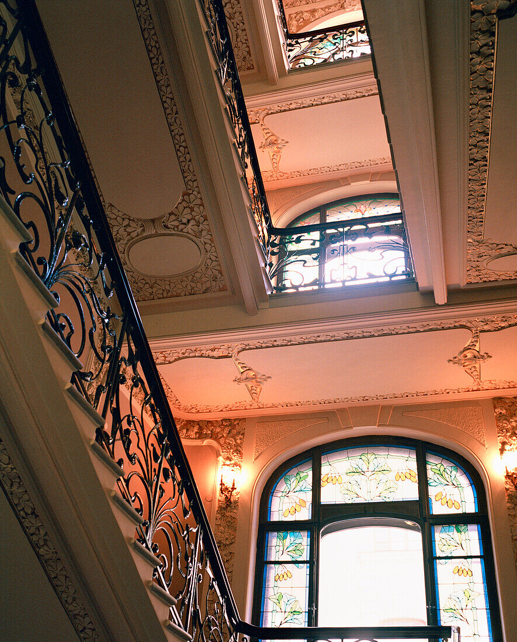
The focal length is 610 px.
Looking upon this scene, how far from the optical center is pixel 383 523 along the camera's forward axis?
23.9 ft

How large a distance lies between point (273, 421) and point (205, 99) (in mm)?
4268

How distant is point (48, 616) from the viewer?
12.0ft

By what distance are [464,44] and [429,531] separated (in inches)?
207

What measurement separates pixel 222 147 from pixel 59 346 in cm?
356

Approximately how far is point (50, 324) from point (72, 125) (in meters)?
1.17

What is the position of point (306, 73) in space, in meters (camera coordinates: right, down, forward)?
(0.67, -3.43, 8.45)

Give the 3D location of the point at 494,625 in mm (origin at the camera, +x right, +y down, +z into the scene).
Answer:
(2394, 3096, 6172)

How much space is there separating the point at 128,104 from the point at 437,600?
235 inches

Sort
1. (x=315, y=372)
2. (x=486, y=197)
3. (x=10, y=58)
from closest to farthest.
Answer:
(x=10, y=58) < (x=486, y=197) < (x=315, y=372)

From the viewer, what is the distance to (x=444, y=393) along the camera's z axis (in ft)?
25.0

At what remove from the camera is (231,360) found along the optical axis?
279 inches

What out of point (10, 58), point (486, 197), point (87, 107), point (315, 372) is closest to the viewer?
point (10, 58)

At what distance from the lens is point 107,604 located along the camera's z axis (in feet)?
11.0

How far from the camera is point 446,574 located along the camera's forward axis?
21.7ft

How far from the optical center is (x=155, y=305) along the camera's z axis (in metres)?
6.84

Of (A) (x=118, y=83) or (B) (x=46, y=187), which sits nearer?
(B) (x=46, y=187)

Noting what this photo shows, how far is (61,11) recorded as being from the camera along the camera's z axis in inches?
216

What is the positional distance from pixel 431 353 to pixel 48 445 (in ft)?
16.1

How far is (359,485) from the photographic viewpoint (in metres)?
7.57

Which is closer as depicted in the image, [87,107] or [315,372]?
[87,107]

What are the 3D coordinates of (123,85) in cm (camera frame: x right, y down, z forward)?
(-127, -222, 573)
